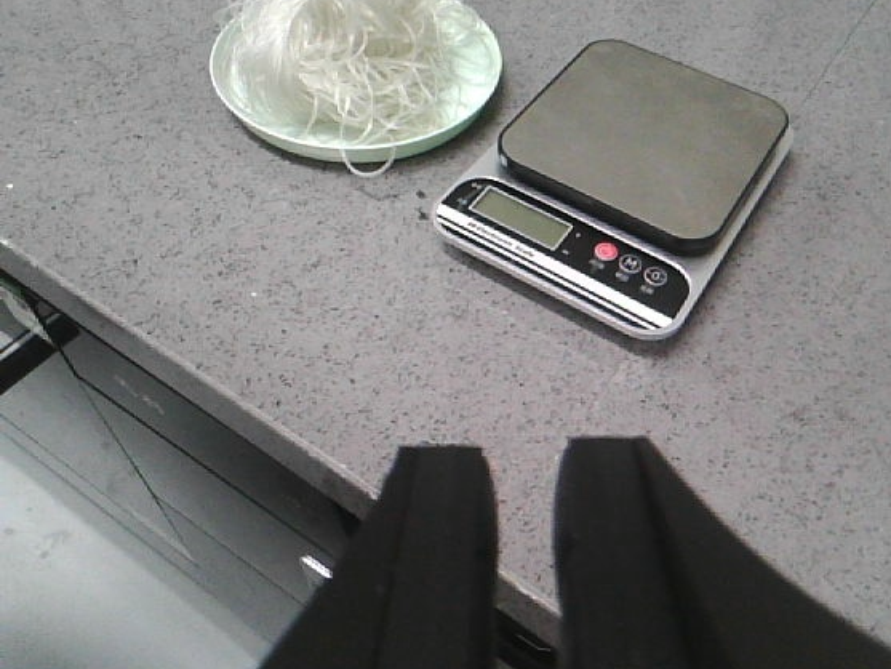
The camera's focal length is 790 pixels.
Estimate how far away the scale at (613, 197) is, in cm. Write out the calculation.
Actual size: about 14.0 cm
Opposite edges: (519, 115), (731, 244)
Size in pixels = sqrt((731 - 519)^2 + (244 - 115)^2) = 248 px
Depth = focal length * actual size / size in pixels = 790 * 14.0 / 248 = 44.6 cm
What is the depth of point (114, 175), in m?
0.454
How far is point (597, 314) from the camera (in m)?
0.389
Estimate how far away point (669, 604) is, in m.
0.078
